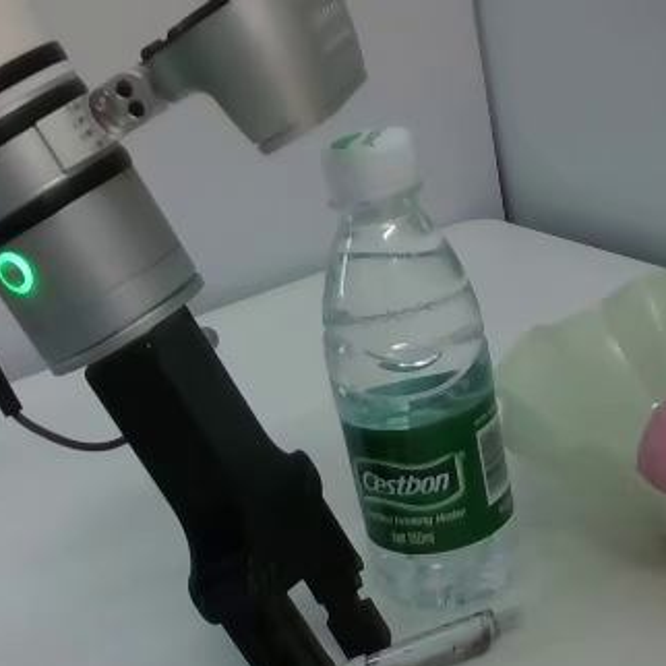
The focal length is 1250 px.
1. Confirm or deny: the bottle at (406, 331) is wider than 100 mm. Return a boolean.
false
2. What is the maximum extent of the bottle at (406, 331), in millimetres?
184 mm
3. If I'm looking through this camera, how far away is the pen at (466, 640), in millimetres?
463 mm
